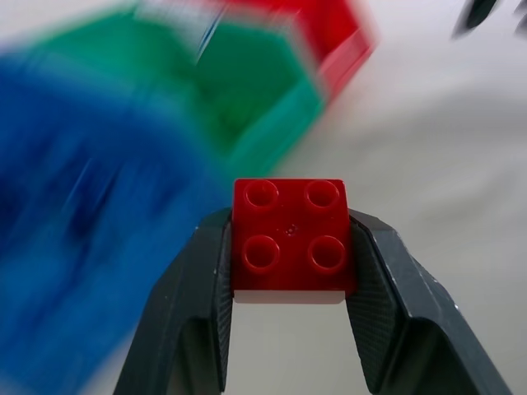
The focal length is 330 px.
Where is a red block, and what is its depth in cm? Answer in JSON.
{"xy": [290, 235], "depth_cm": 8.9}
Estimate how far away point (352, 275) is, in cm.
8.2
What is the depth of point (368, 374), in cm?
7.2
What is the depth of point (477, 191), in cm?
23.0
